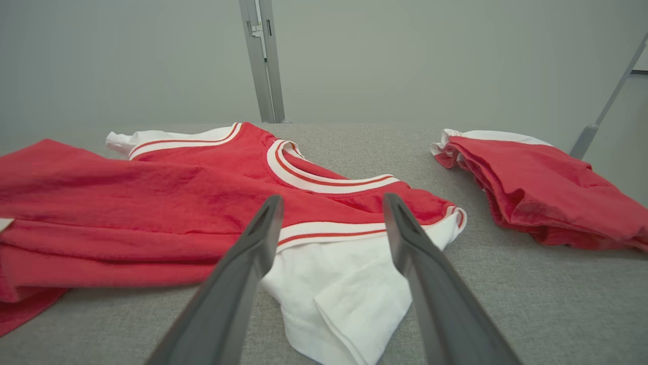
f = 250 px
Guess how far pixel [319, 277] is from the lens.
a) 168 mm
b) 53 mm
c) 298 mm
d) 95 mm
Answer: a
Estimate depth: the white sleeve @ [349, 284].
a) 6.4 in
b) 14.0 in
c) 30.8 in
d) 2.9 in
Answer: a
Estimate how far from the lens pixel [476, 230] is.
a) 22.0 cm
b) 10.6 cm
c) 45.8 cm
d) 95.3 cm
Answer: a
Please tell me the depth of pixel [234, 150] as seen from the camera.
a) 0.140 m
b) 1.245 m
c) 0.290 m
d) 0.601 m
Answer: c
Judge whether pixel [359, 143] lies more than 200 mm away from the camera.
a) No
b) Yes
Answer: b
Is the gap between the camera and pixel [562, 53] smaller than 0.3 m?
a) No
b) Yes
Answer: a
